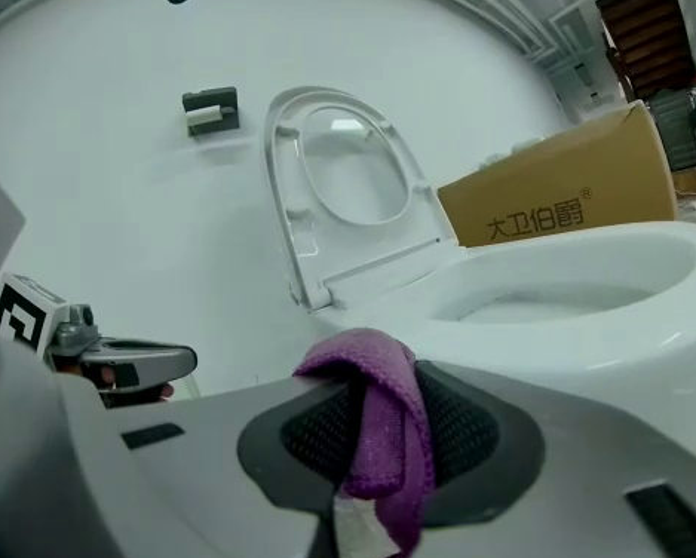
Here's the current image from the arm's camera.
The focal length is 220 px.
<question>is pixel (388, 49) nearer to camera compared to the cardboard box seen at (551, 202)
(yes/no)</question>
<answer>no</answer>
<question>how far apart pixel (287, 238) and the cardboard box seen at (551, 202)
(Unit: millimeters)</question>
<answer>702 mm</answer>
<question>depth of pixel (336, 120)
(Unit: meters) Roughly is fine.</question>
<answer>Around 0.51 m.</answer>
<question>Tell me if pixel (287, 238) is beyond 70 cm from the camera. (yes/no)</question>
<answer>no</answer>
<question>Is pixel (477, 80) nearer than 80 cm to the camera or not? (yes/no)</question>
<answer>no</answer>
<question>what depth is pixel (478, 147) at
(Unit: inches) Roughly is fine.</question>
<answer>39 in, roughly.</answer>
